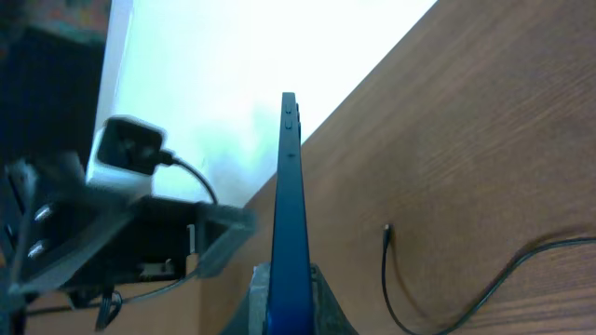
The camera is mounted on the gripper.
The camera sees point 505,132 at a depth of 12 inches.
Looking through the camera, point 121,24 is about 16 inches away.
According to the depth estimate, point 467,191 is 13 inches from the camera.
